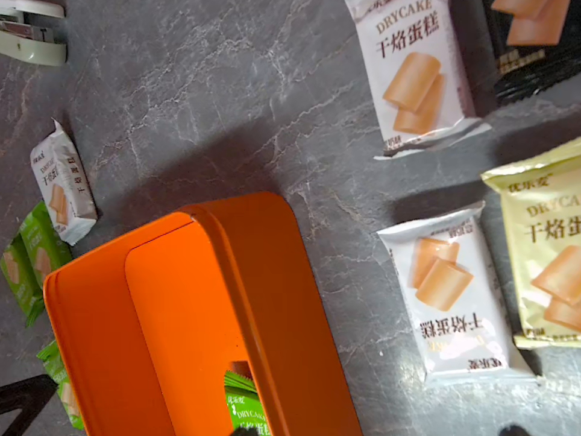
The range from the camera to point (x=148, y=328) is 35.8 cm.
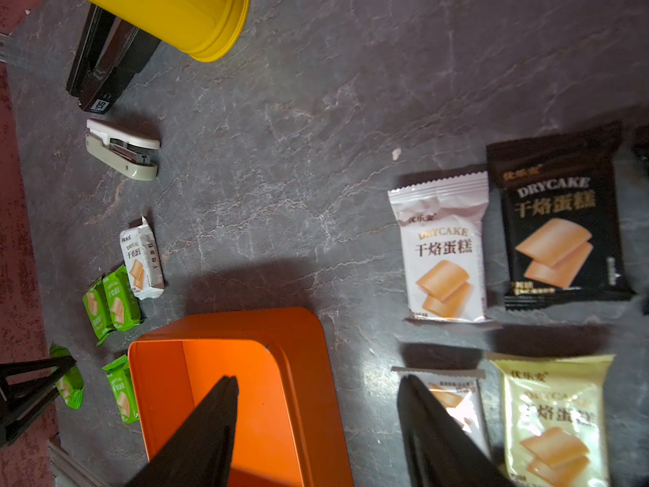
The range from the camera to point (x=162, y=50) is 27.7 cm.
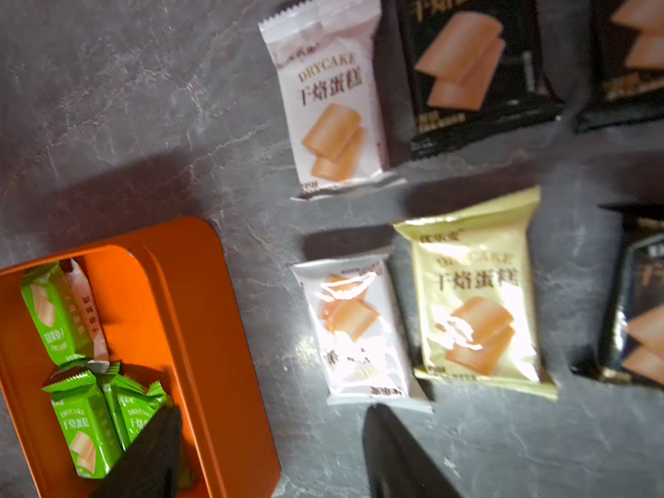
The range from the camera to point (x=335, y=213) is 18.8 cm.
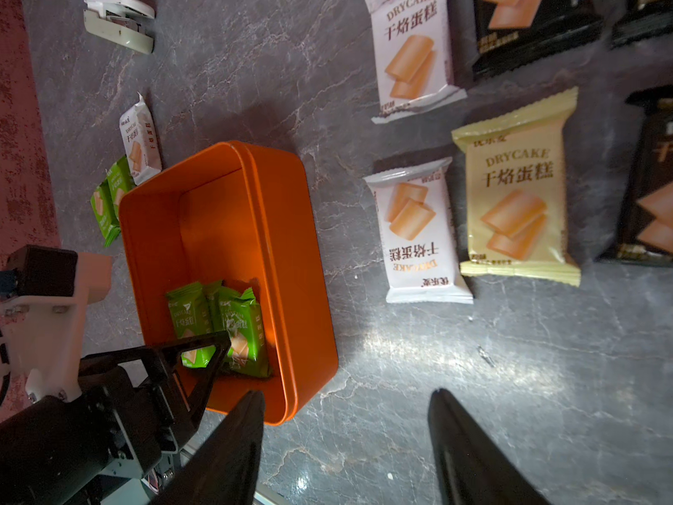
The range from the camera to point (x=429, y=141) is 17.6 cm.
